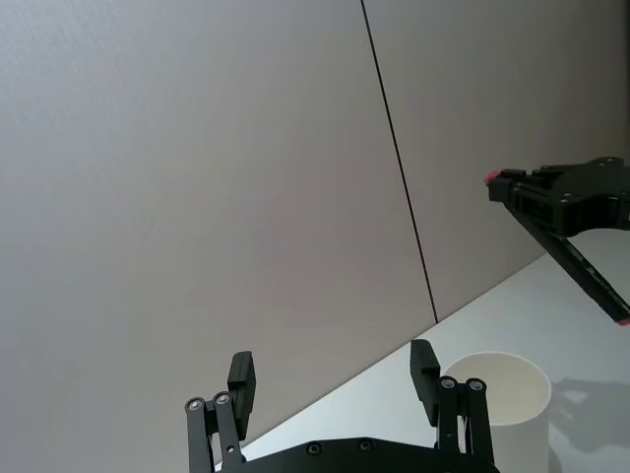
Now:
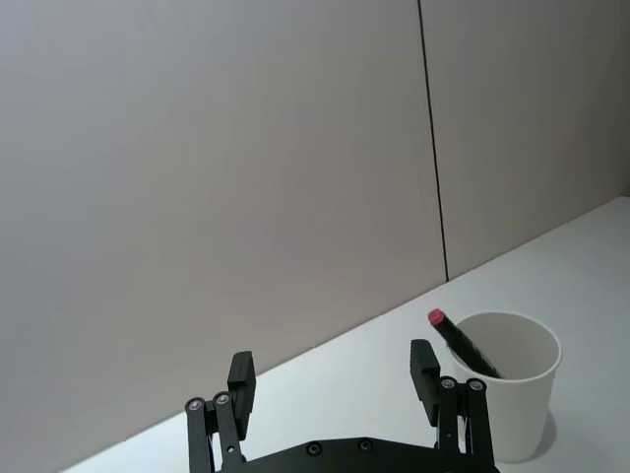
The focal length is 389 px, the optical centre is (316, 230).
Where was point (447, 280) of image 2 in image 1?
[436, 322]
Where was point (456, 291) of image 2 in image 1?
[447, 332]
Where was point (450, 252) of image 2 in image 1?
[436, 295]
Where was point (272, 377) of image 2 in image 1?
[268, 442]
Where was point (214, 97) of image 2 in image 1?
[196, 166]
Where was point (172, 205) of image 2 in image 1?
[159, 273]
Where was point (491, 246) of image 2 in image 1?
[475, 286]
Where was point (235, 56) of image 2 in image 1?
[215, 128]
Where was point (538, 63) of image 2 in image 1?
[496, 113]
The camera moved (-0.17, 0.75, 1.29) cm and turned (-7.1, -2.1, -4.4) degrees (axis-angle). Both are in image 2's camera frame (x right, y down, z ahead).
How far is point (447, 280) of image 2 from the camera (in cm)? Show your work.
In image 1: (436, 322)
Lens distortion: small
Without the rotation = (436, 322) rotated by (7.1, 2.1, 4.4) degrees = (443, 282)
Parallax in x = 443 − 447 = -4 px, too small to triangulate
Estimated depth ≈ 62.5 cm
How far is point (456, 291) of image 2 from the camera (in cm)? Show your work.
In image 1: (447, 332)
Lens distortion: small
Without the rotation = (447, 332) rotated by (7.1, 2.1, 4.4) degrees = (453, 293)
Parallax in x = 453 − 456 = -3 px, too small to triangulate
Estimated depth ≈ 59.1 cm
